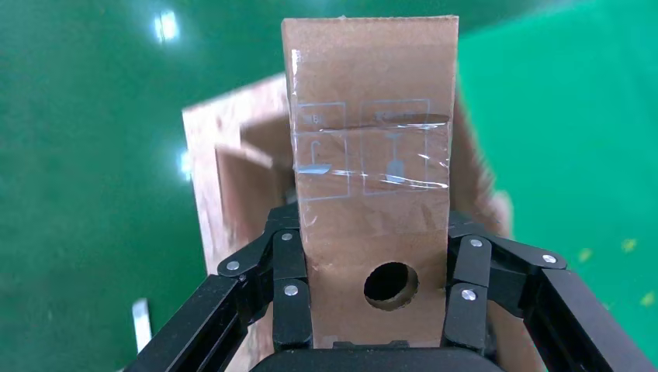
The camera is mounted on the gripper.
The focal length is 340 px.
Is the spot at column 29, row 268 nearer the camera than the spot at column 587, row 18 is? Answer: no
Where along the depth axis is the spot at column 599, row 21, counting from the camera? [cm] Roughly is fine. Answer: 51 cm
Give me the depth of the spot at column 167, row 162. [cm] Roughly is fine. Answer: 61 cm
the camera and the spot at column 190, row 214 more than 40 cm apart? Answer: yes
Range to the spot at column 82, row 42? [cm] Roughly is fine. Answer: 65 cm
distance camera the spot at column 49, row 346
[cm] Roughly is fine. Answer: 63 cm
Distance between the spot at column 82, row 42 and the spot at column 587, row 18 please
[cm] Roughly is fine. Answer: 89 cm
